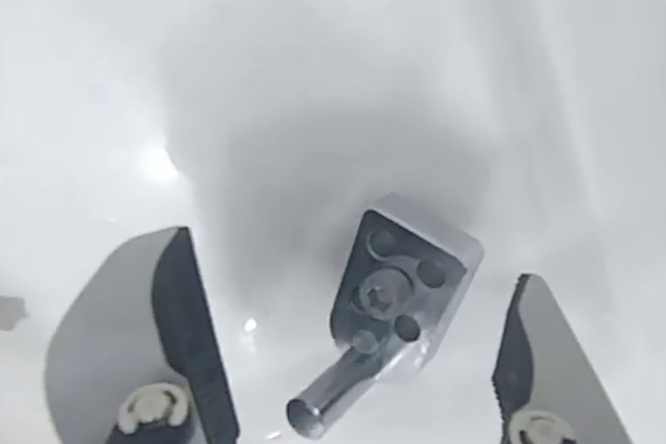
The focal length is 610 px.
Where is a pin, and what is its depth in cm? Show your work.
Position in the image: (387, 317)
Edge pixels: (332, 311), (432, 354)
Span in the image = √((432 - 332)² + (354 - 311)²) = 109 px
True span ≈ 2.2 cm
Depth = focal length × true span / span in the image = 610 × 2.2 / 109 = 12.3 cm
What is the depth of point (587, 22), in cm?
10.4
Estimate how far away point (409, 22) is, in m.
0.10
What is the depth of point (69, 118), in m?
0.11
